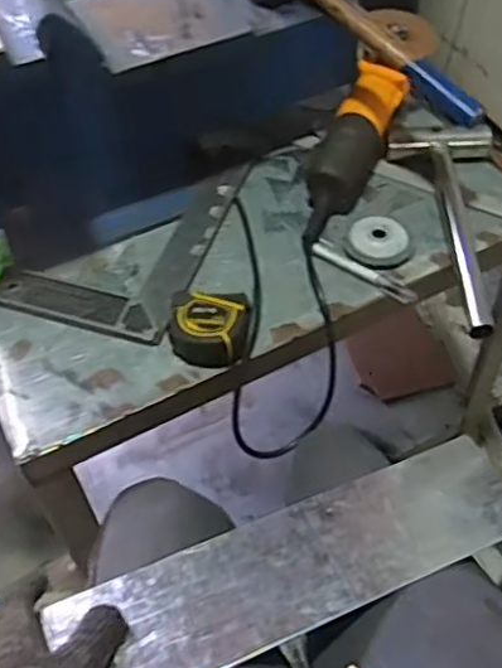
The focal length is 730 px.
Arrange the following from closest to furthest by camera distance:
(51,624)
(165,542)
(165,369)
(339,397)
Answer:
(51,624) → (165,542) → (165,369) → (339,397)

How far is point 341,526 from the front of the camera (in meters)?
0.597

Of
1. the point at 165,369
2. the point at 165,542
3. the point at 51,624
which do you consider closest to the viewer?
the point at 51,624

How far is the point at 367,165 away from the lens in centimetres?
83.4

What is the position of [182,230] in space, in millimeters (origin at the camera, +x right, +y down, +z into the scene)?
(-75, -114, 802)

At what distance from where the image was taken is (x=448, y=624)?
526 millimetres

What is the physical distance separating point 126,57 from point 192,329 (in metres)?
0.264

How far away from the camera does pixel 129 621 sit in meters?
0.554

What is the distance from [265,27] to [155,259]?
26.4 centimetres

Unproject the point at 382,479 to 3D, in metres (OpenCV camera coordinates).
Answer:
(0.111, 0.123, 0.625)

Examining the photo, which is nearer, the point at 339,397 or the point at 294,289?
the point at 294,289

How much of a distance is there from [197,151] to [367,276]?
0.269 meters

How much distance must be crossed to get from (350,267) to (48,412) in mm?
326

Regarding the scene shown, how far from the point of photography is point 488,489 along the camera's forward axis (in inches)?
24.19

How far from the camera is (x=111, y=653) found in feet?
1.716

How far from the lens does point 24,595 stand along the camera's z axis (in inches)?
21.48

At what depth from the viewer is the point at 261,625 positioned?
0.544 m

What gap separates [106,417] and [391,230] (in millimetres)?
351

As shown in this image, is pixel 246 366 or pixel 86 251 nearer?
pixel 246 366

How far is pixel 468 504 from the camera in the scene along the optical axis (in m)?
0.602

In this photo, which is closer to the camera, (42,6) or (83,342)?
(42,6)

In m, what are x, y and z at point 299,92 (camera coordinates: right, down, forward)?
(0.060, -0.301, 0.898)

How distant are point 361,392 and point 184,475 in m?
0.299
